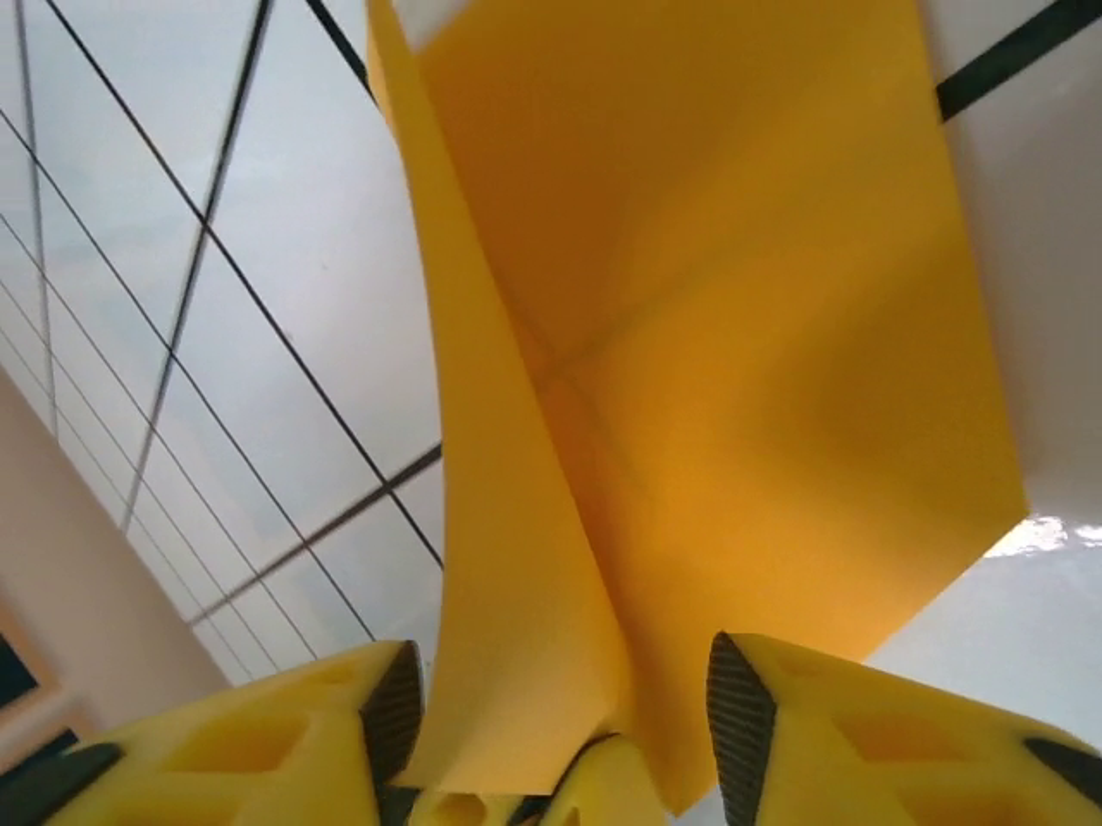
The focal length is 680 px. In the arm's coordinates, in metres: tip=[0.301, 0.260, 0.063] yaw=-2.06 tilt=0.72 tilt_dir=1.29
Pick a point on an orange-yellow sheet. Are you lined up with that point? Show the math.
Orange-yellow sheet: at (710, 327)
Spot straight below the gripper: (734, 495)
Offset right in the image ≈ -0.009 m
Offset up in the image ≈ 0.030 m
Image right, in the arm's axes = (cos(yaw), sin(yaw)) = (cos(-2.06), sin(-2.06)) = (-0.470, -0.883)
Image up, in the arm's axes = (-sin(yaw), cos(yaw)) = (0.883, -0.470)
Move = offset right × image right + offset up × image up = -0.009 × (-0.470, -0.883) + 0.030 × (0.883, -0.470) = (0.031, -0.006) m
Goal = tip + move = (0.301, 0.260) + (0.031, -0.006) = (0.332, 0.254) m
Distance to move = √(0.031² + (-0.006)²) = 0.032 m
Lined up (within 0.02 m)? 0.032 ≥ 0.02, so no
